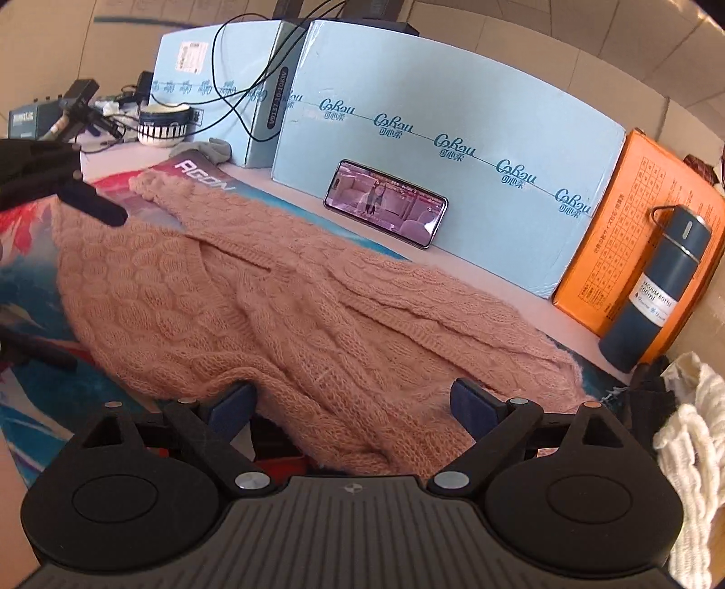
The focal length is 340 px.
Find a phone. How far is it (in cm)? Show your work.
Location: (381, 201)
Edge pixels: (374, 227), (396, 178)
Span in the image = √((396 - 374)² + (227 - 178)²) = 54 px
Actual span ≈ 7.5 cm
Depth = focal length · actual span / span in the image = 340 · 7.5 / 54 = 47.2 cm
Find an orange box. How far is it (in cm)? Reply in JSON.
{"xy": [617, 246], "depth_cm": 35.2}
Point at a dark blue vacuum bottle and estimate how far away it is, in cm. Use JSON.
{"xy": [638, 307], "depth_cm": 30.7}
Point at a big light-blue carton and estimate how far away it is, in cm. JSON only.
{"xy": [522, 160], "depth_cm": 37.2}
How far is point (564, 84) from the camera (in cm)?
266.1
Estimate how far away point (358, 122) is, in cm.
43.1
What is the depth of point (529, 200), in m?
0.390
